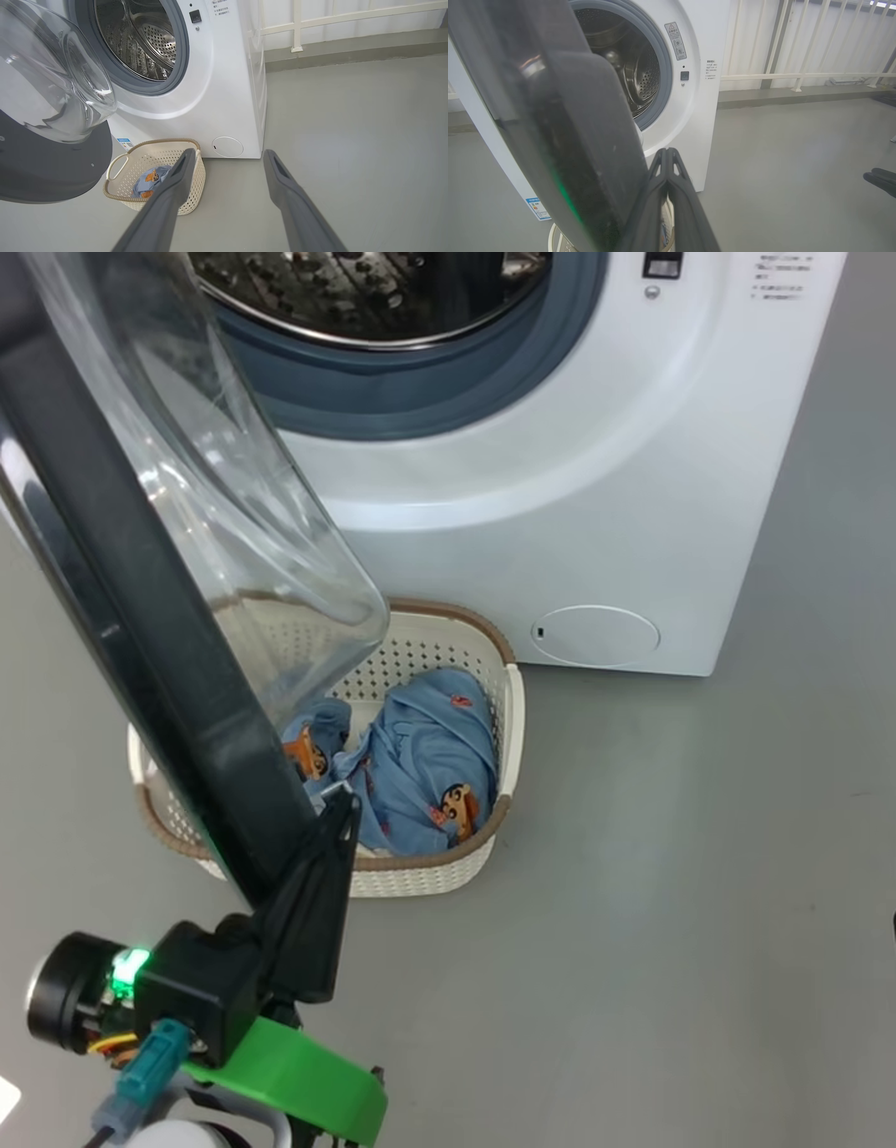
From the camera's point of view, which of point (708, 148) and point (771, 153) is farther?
point (771, 153)

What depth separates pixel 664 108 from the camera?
0.477 metres

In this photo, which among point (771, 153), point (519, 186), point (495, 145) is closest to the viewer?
point (495, 145)

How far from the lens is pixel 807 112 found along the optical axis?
1.299 meters

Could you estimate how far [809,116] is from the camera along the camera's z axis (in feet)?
4.086

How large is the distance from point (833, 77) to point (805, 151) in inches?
40.86

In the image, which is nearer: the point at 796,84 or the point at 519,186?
the point at 519,186

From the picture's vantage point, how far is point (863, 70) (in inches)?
56.66

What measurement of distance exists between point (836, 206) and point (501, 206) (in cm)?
122.4

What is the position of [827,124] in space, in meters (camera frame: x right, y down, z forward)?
(1.057, 0.017, 1.139)

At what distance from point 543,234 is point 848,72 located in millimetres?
2276

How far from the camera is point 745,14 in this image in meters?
1.157

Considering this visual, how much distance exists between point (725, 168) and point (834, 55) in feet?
4.553

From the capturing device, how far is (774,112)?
1.316m

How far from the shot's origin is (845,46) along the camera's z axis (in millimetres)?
1285

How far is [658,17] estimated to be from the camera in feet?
1.184

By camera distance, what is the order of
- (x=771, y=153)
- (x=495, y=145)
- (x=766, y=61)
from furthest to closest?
1. (x=766, y=61)
2. (x=771, y=153)
3. (x=495, y=145)

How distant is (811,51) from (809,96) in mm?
350

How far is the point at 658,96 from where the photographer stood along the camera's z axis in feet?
1.507

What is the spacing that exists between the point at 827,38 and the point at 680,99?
147.6 cm

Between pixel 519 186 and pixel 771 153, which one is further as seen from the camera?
pixel 771 153

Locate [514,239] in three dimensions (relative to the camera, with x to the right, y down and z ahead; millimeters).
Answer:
(-485, 368, 518)

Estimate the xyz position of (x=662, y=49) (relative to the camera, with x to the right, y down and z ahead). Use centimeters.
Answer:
(-1.9, -16.5, 40.1)
